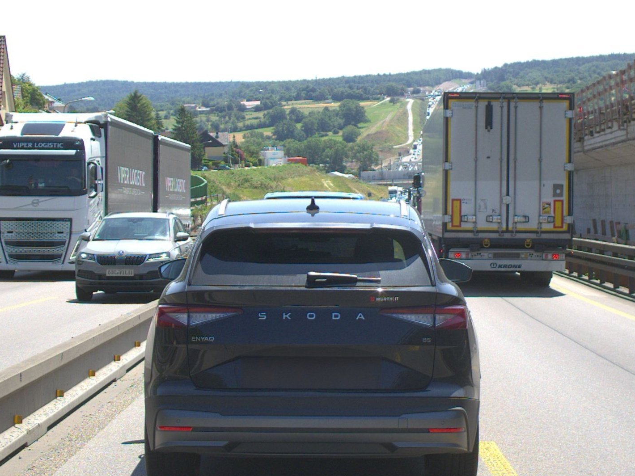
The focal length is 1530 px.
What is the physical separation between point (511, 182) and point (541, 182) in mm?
589

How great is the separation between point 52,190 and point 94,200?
1024 millimetres

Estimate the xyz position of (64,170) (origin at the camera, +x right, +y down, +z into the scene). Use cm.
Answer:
(-640, -169, 3880)

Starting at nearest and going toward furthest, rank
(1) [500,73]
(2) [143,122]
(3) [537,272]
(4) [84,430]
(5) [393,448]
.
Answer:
(5) [393,448] < (4) [84,430] < (1) [500,73] < (3) [537,272] < (2) [143,122]

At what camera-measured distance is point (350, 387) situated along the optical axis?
7.49 m

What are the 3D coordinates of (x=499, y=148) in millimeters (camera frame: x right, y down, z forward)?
(3570, -1756, 30119)

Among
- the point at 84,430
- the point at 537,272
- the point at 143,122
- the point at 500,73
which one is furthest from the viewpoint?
the point at 143,122

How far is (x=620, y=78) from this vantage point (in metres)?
49.5

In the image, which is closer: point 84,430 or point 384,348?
point 384,348

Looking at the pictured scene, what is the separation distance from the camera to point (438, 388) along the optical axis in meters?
7.44

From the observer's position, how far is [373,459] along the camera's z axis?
7491mm

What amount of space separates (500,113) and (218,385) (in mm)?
23239

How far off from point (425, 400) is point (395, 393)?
152mm

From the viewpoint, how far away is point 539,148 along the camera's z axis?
30105 millimetres

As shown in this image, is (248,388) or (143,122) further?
(143,122)

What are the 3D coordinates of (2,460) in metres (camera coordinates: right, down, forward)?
(-1.85, 1.29, 8.97)

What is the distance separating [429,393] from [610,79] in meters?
45.4

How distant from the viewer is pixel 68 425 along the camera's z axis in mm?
11132

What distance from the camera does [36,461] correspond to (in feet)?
31.3

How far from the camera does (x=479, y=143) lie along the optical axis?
1186 inches

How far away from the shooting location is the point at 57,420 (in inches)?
420

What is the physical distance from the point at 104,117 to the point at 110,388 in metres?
25.8

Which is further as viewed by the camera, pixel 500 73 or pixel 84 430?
pixel 500 73
